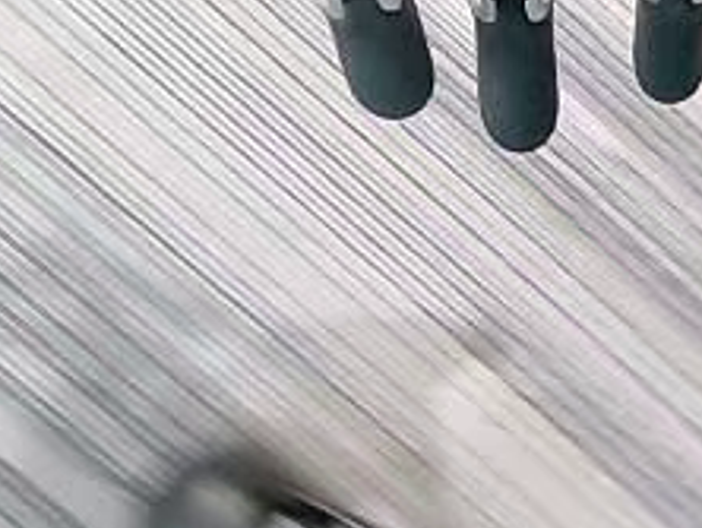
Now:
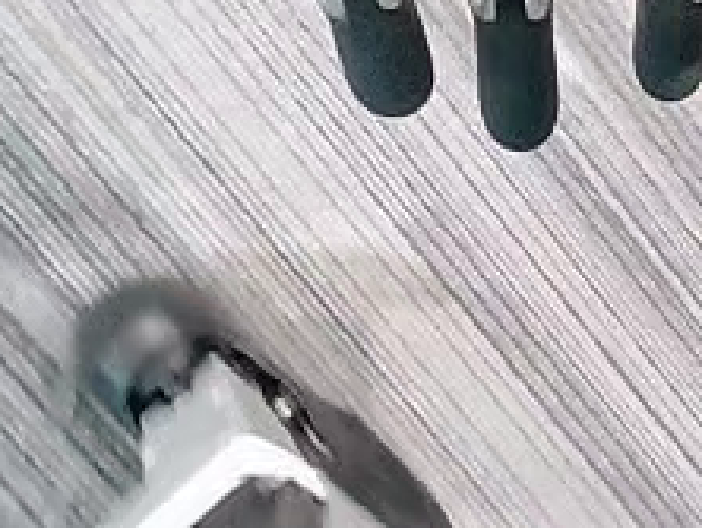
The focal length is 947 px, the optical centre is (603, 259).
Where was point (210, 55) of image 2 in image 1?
[223, 190]
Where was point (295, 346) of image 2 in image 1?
[360, 478]
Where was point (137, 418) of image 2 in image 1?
out of view
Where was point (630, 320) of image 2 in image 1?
out of view
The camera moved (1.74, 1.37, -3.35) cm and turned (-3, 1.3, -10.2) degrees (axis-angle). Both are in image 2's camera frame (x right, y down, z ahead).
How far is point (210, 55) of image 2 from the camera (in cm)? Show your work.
Same point in image 1: (223, 190)
Lens distortion: small
Without the rotation = (223, 190) rotated by (3, -1.3, 10.2) degrees = (218, 70)
Parallax in y = 70 − 55 = 15 px
Pixels from centre = 70 − 259 = -189 px
Depth = (focal length × move down − pixels from centre × move ahead) / parallax = (947 × 1.37 − (-189) × (-3.35)) / 15 = (1297.39 − 633.15) / 15 = 664.24 / 15 = 44.3 cm
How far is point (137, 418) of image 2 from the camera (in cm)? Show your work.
Same point in image 1: out of view, so can't triangulate
Depth by eye ≈ 40.1 cm
